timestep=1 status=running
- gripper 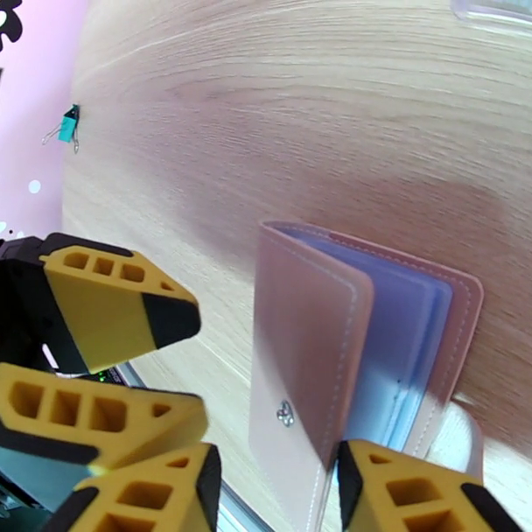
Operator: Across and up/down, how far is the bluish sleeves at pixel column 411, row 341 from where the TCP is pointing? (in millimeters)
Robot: 39 mm right and 19 mm up
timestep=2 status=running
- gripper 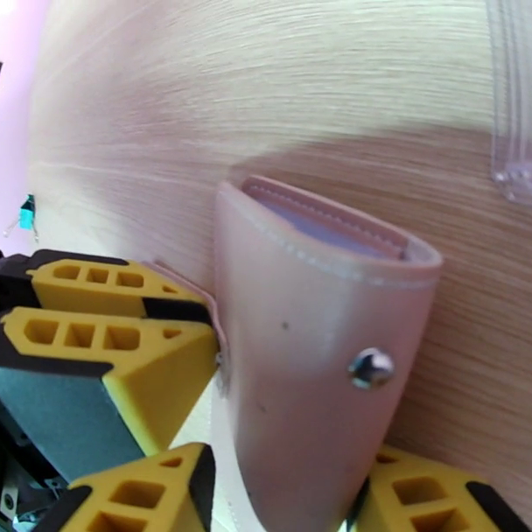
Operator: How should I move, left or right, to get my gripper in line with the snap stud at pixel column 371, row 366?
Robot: right
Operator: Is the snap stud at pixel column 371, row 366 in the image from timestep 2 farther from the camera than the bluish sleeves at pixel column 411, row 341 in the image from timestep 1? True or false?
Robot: false
